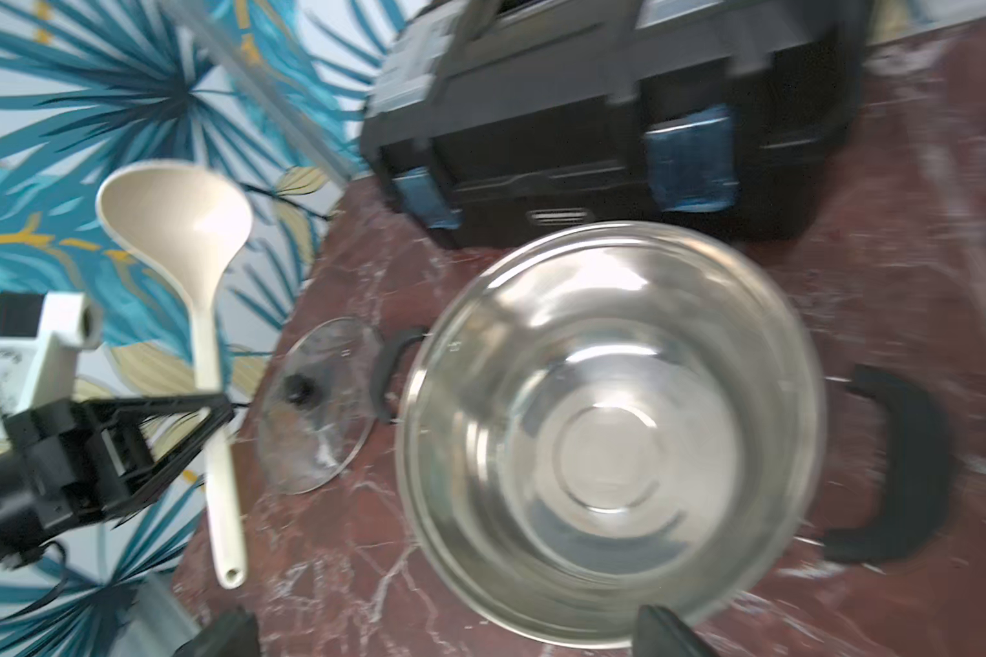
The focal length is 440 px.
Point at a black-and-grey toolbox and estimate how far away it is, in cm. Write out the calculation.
Pixel: (552, 114)
Endpoints: (364, 123), (849, 123)
Span in pixels = 849 − 364 = 485 px
Real span ≈ 38.8 cm
Distance = focal length × real span ÷ span in pixels = 440 × 38.8 ÷ 485 = 35.2 cm
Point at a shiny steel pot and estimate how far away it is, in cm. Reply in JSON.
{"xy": [613, 415], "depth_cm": 37.9}
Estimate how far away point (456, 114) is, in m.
0.377
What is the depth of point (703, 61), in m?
0.256
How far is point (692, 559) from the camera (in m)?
0.303
